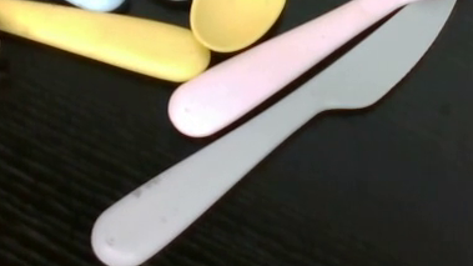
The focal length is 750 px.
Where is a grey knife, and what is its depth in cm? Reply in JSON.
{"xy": [144, 221], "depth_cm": 25.3}
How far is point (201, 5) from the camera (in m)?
0.291
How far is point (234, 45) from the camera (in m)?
0.286
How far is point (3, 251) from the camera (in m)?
0.252
